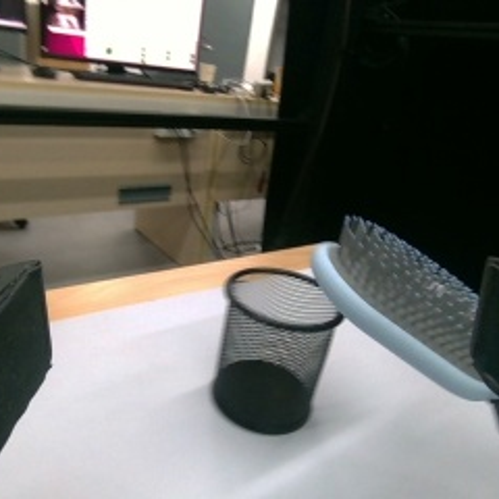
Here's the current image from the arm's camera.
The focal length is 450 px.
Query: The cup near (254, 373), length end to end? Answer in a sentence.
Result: From one end to the other, the cup near (254, 373) is roughly 4.9 inches.
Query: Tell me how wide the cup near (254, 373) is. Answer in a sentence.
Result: The cup near (254, 373) measures 2.9 inches across.
